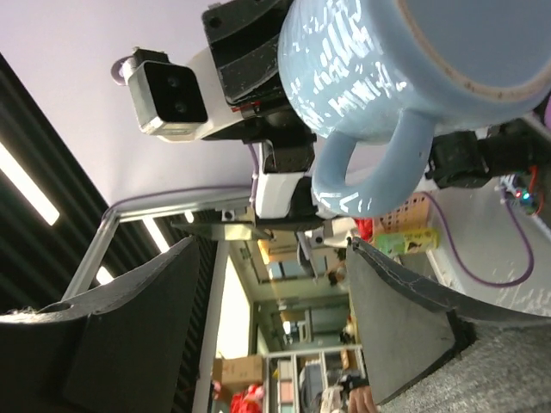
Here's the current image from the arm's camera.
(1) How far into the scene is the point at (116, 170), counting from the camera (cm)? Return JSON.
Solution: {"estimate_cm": 90.3}
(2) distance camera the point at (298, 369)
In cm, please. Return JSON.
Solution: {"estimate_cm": 394.6}
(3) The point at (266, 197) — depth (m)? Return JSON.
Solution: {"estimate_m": 0.482}
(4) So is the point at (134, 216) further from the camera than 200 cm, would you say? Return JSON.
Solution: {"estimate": false}
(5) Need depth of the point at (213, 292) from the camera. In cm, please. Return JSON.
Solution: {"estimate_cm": 445.1}
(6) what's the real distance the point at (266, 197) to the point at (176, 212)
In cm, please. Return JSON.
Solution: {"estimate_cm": 56.2}
